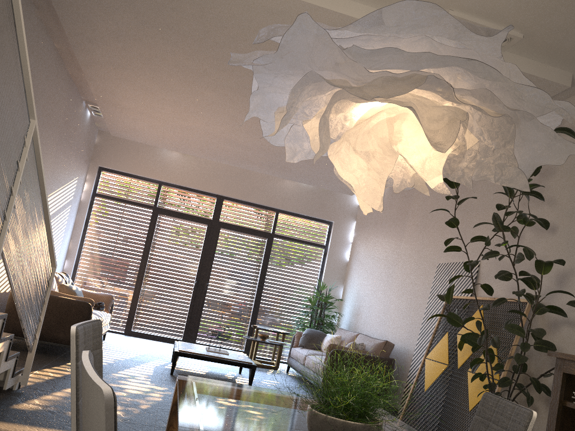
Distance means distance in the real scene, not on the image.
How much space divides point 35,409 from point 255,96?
127 inches

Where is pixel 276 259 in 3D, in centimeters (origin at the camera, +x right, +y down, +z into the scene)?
(-21, 86, 1020)

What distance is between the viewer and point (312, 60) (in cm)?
144

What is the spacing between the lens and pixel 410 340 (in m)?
6.91

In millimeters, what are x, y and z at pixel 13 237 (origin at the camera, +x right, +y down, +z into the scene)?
(-1682, 139, 3217)

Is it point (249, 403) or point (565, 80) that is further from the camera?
point (565, 80)

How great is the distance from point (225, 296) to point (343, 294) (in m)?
2.29

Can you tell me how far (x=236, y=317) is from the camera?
990cm

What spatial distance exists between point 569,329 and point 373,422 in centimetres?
345

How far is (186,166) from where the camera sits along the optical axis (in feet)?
32.5

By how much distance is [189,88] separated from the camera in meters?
6.40

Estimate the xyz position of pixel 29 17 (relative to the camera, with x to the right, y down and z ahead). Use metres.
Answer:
(-2.56, -1.96, 5.32)

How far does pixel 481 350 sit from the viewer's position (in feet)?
16.4

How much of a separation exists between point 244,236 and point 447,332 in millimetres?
5186

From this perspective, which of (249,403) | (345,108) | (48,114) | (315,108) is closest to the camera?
(345,108)

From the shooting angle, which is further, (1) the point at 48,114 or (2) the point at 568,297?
(1) the point at 48,114

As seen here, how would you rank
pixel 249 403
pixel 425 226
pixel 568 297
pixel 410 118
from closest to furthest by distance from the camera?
pixel 410 118, pixel 249 403, pixel 568 297, pixel 425 226

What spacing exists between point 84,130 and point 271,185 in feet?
11.4

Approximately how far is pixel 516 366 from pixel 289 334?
5541 mm

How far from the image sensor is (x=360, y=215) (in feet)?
33.8

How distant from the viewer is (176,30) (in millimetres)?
5028

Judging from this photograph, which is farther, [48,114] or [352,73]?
[48,114]

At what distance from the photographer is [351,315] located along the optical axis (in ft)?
30.9
